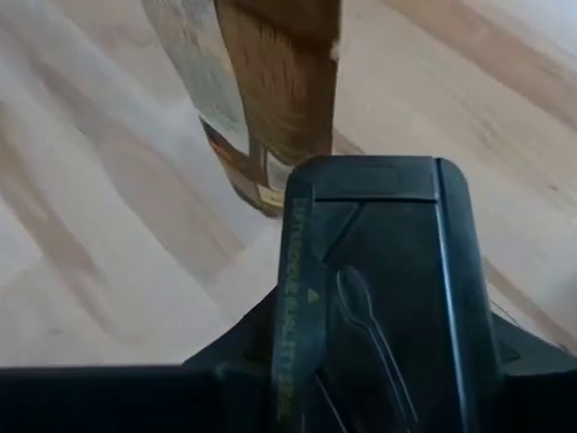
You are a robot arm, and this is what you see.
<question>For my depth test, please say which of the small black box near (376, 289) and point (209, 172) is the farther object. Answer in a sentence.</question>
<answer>In terms of distance to the camera, between the small black box near (376, 289) and point (209, 172) the larger belongs to point (209, 172).</answer>
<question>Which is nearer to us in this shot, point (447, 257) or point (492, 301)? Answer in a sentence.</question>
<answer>In the comparison between point (447, 257) and point (492, 301), the closer to the camera is point (447, 257).</answer>
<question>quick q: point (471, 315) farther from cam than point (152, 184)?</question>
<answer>no</answer>
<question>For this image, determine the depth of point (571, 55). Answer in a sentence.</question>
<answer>From the viewpoint of this photo, point (571, 55) is 19.0 centimeters away.</answer>
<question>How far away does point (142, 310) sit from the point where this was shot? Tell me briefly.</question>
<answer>Point (142, 310) has a depth from the camera of 17.9 centimeters.</answer>
